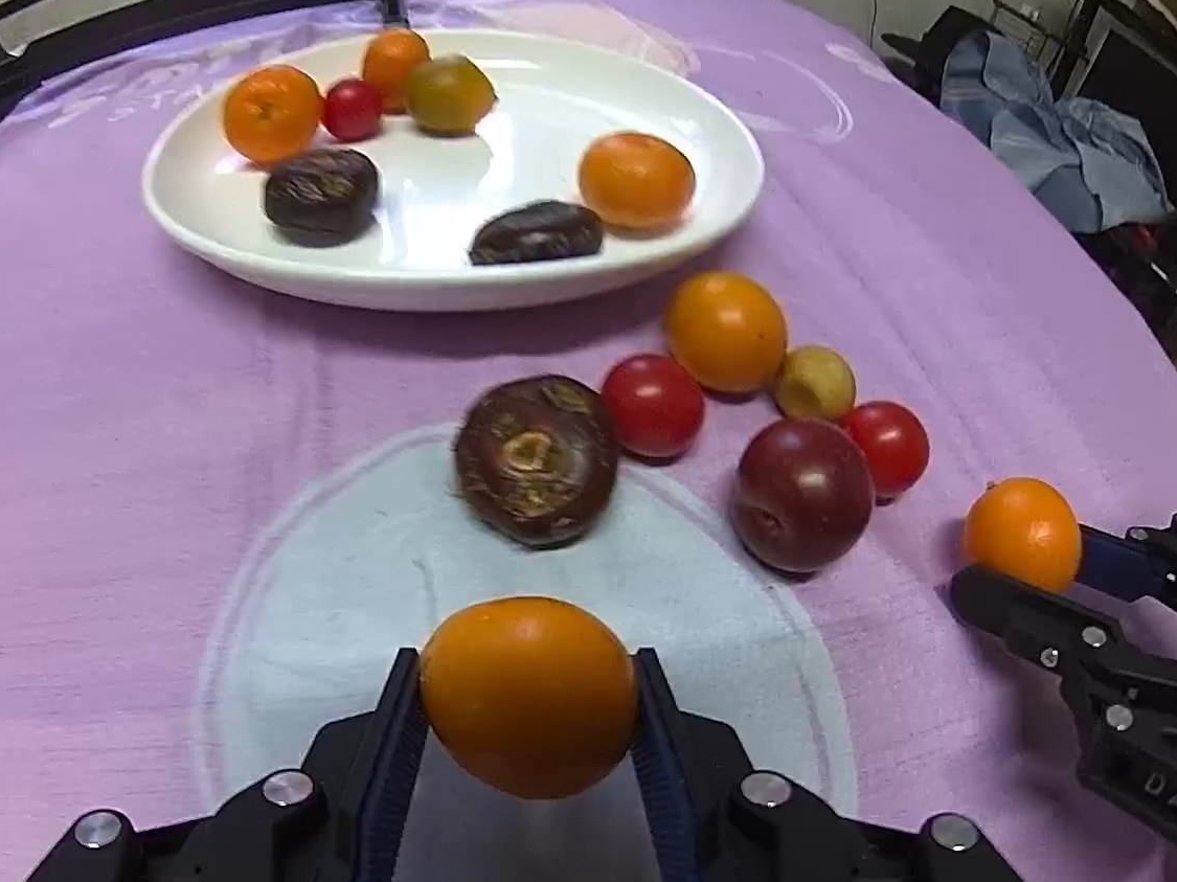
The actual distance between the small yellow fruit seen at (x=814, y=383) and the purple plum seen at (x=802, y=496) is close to 5.1 cm.
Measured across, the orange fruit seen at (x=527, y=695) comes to 3.7 cm.
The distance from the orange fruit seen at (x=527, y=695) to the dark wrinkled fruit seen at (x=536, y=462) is 6.7 cm.
